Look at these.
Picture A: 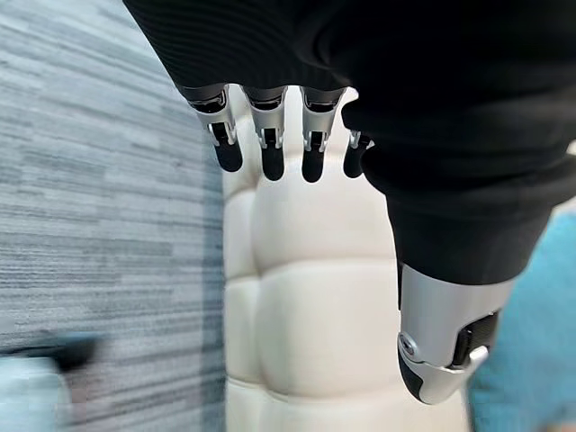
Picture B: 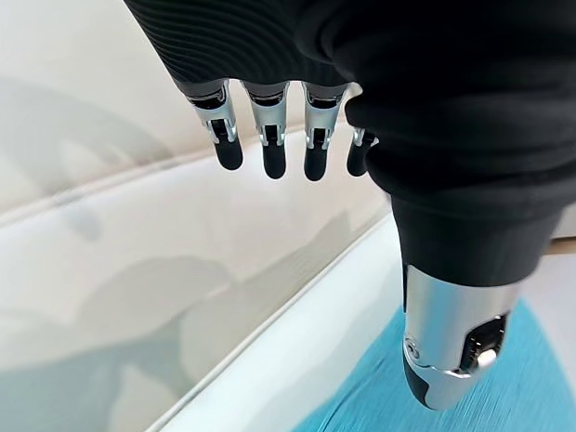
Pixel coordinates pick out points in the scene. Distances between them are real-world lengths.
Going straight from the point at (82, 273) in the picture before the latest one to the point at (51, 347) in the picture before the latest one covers 13.8 cm.
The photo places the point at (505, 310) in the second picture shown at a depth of 6.0 cm.
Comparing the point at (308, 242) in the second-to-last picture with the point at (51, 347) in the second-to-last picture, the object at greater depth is the point at (51, 347) in the second-to-last picture.
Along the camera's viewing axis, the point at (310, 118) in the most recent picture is 16.2 cm out.
